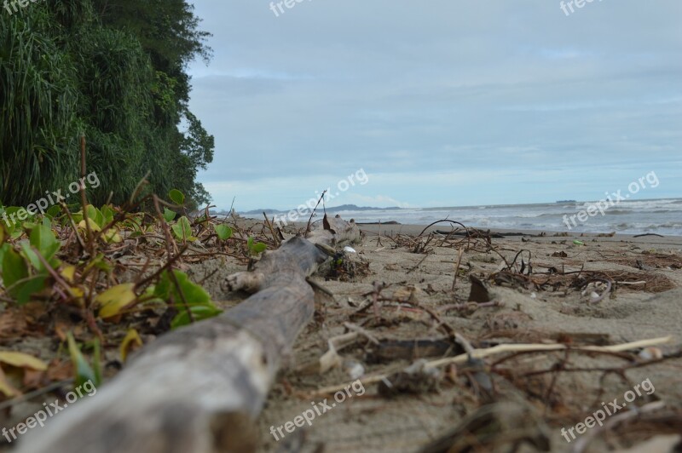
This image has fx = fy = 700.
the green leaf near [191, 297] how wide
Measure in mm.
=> 63 mm
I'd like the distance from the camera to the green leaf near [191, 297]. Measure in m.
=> 0.912 m
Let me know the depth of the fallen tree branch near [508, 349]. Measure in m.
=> 0.896 m
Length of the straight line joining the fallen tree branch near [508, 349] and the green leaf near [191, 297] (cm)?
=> 41.4 cm
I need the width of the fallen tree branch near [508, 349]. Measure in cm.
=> 1.0 cm
